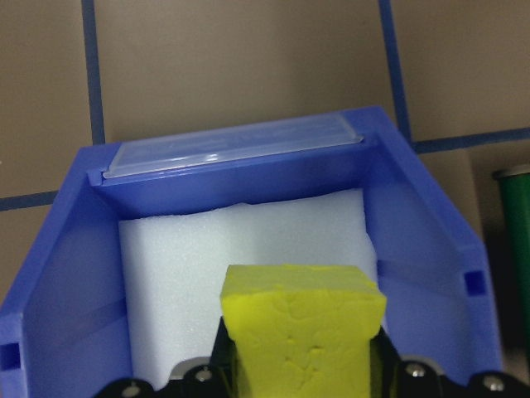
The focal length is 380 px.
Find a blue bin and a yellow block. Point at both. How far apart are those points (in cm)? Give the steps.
Blue bin: pixel (65, 333), depth ≈ 21.7 cm
Yellow block: pixel (302, 322), depth ≈ 13.2 cm
Difference in the image plane ≈ 13.2 cm
Depth difference = 21.7 - 13.2 = 8.5 cm
Distance = sqrt(difference in the image plane^2 + depth difference^2) = sqrt(13.2^2 + 8.5^2) = 15.7 cm
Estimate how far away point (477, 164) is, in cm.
32.5
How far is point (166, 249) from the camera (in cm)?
30.0
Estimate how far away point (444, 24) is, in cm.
33.3
